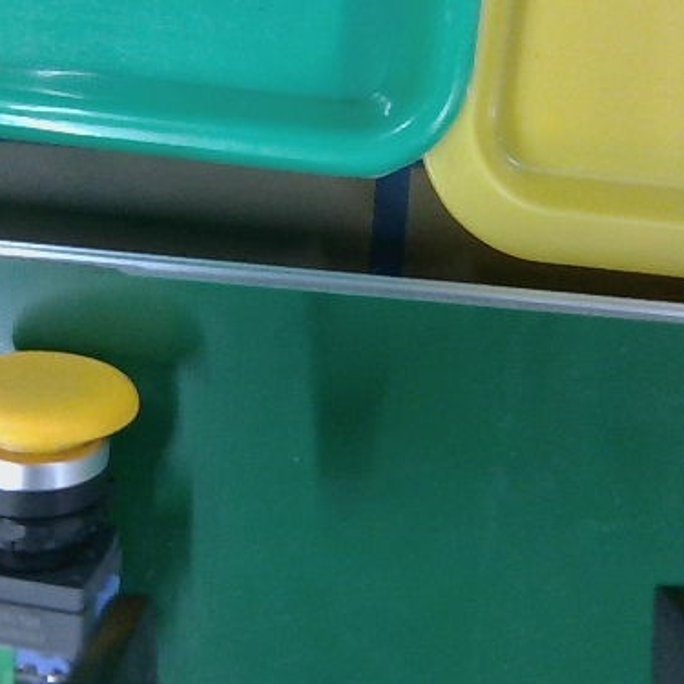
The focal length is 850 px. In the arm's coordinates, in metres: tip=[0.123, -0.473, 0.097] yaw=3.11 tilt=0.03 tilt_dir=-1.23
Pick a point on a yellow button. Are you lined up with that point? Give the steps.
Yellow button: at (22, 402)
Spot straight below the gripper: (389, 548)
Error right in the picture ≈ -0.073 m
Error up in the picture ≈ 0.040 m
Picture right, in the arm's axes = (cos(yaw), sin(yaw)) = (cos(3.11), sin(3.11)) = (-1.000, 0.032)
Picture up, in the arm's axes = (-sin(yaw), cos(yaw)) = (-0.032, -1.000)
Move = error right × picture right + error up × picture up = -0.073 × (-1.000, 0.032) + 0.040 × (-0.032, -1.000) = (0.072, -0.042) m
Goal = tip + move = (0.123, -0.473) + (0.072, -0.042) = (0.195, -0.515) m
Distance to move = √(0.072² + (-0.042)²) = 0.083 m
Lined up (within 0.02 m)? 0.083 ≥ 0.02, so no
